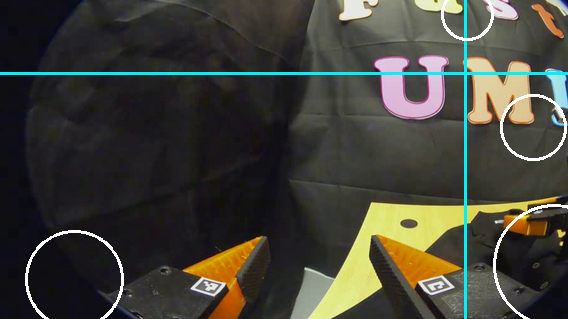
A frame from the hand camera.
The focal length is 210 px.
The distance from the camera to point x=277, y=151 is 80 cm.
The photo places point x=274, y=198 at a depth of 87 cm.
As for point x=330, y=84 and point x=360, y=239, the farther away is point x=330, y=84.
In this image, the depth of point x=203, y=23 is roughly 30 cm.
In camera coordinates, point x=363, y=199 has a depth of 83 cm.
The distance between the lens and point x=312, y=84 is 88 cm.
